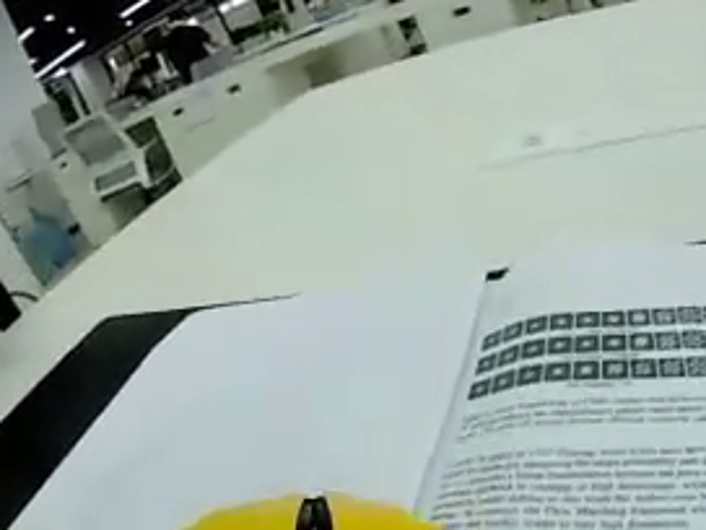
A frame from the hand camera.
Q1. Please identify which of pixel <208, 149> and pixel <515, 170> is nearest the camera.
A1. Pixel <515, 170>

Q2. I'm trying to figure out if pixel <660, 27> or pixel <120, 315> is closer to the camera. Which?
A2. Pixel <120, 315>

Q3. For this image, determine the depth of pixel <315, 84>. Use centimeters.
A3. 295.9 centimetres

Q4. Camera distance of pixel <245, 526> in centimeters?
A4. 9.0 centimetres

